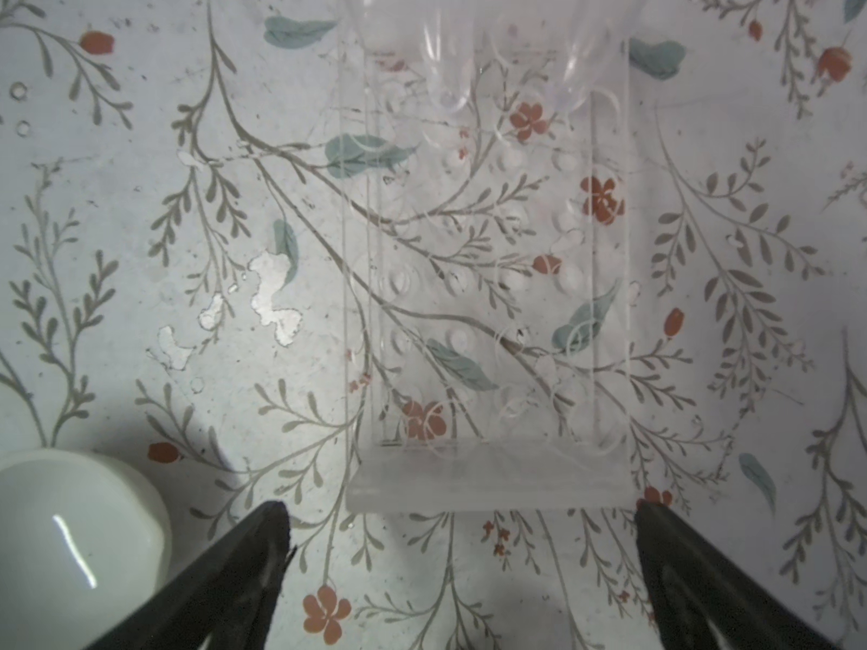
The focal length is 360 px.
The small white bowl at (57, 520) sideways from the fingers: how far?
Best guess: 126 mm left.
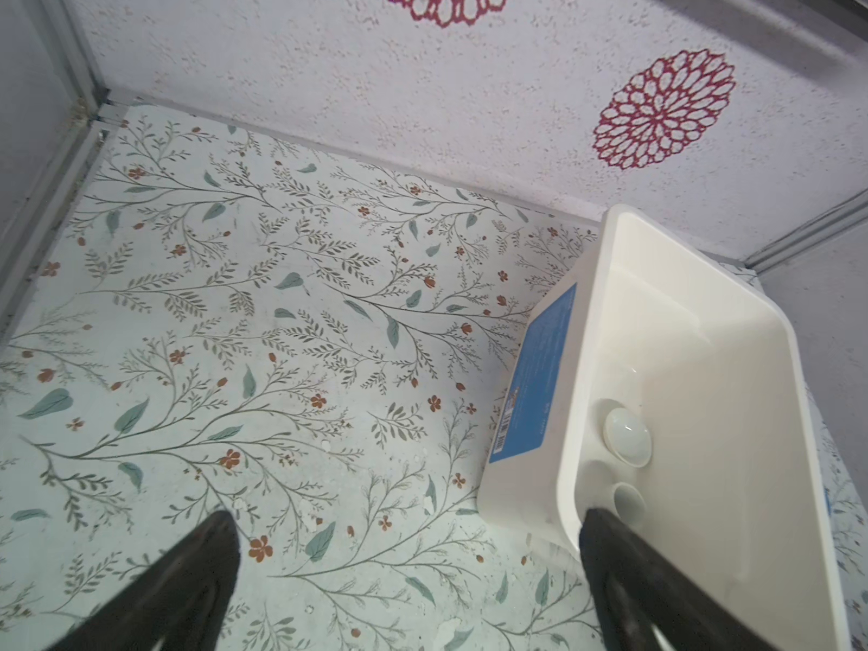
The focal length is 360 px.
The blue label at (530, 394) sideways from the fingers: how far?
Best guess: 120 mm right.
